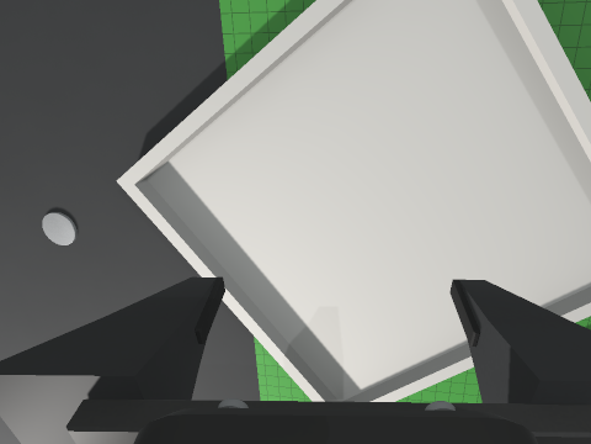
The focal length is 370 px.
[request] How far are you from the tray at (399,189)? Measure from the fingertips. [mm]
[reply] around 91 mm
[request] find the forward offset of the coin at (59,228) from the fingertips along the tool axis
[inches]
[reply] around 4.1 in
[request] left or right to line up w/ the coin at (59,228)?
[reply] left
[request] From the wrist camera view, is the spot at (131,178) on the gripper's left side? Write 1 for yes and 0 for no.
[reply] 1
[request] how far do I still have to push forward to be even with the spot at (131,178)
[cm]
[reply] around 9.2 cm
